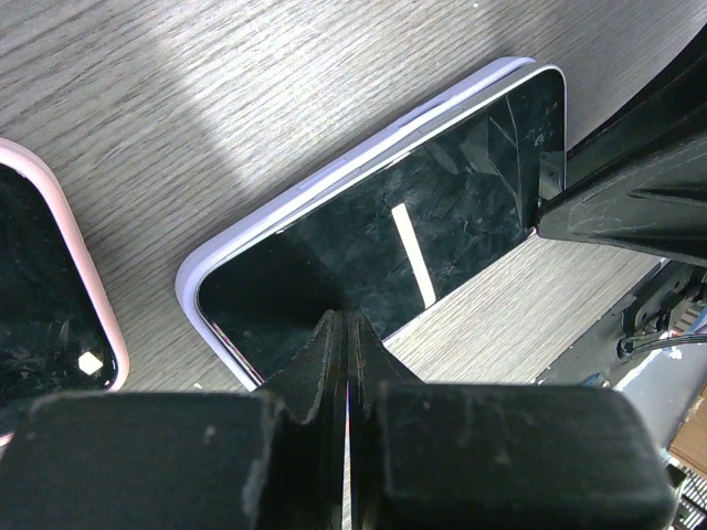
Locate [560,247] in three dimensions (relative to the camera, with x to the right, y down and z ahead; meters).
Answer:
(0.113, -0.011, 0.236)

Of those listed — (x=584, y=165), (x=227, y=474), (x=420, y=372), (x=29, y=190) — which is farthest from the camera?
(x=420, y=372)

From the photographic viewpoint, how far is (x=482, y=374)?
250 mm

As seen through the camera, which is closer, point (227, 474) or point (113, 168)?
point (227, 474)

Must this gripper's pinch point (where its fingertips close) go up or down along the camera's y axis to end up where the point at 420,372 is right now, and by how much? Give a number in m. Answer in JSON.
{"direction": "down", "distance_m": 0.034}

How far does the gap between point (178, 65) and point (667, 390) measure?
560mm

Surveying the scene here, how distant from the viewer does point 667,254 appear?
162 millimetres

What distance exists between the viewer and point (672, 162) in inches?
5.69

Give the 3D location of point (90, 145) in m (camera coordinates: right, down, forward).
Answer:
(-0.064, -0.030, 0.104)

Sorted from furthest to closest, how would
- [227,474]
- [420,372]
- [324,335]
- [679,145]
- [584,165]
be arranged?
[420,372] > [584,165] > [679,145] > [324,335] > [227,474]

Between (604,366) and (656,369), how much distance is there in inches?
4.90

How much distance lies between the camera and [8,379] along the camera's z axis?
0.11 meters

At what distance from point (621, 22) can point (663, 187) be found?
8.4 cm

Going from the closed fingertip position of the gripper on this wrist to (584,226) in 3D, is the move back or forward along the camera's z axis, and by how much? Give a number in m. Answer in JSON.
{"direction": "forward", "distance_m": 0.022}

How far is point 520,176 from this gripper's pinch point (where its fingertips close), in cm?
8.6

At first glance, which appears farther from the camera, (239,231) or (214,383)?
(214,383)

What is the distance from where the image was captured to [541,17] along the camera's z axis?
16.1cm

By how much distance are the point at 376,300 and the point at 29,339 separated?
0.10 metres

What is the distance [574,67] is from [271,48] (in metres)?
0.14

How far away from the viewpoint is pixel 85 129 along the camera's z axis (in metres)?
0.10

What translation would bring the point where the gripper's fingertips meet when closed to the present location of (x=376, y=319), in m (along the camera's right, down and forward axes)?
(0.011, 0.001, 0.014)

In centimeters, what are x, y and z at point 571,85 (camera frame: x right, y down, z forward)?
(9.4, -7.9, 18.6)

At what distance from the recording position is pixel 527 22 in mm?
158

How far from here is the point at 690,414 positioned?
55.0 centimetres

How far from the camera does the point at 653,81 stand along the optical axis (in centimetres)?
16.5

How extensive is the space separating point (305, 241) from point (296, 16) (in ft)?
0.20
